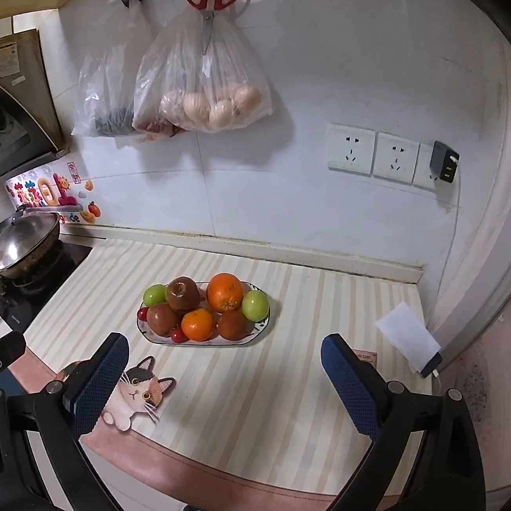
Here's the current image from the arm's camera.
**Judging by the image, how wide do you think the green apple at (255, 307) is? A rough figure will do.**
That'd be about 2 in.

**What's the spatial distance between the white oval plate at (215, 341) and the white paper at (401, 327)? A rough figure will do.**
My estimate is 15 in.

**Find which of the green apple at (255, 307) and the lid lies farther from the camera.**
The lid lies farther out.

**So how far away from us is the white paper at (401, 327) in this picture? A rough figure will do.**
16 in.

